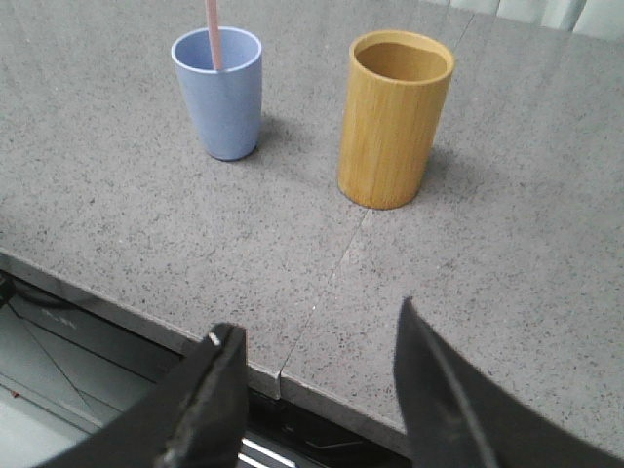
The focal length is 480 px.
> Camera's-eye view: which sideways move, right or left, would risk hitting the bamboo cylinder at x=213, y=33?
left
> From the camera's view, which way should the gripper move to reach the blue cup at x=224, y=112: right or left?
left
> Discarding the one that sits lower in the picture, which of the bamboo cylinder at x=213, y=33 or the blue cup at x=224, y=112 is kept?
the bamboo cylinder
